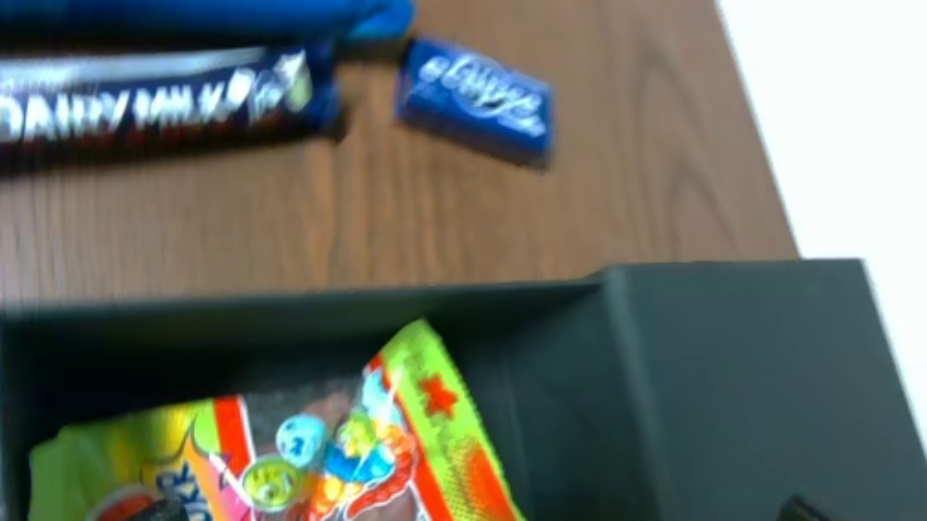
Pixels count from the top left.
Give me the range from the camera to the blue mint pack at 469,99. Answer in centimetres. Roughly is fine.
about 28 centimetres

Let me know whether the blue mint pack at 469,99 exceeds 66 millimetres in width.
nope

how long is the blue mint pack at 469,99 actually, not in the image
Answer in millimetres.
about 79 millimetres

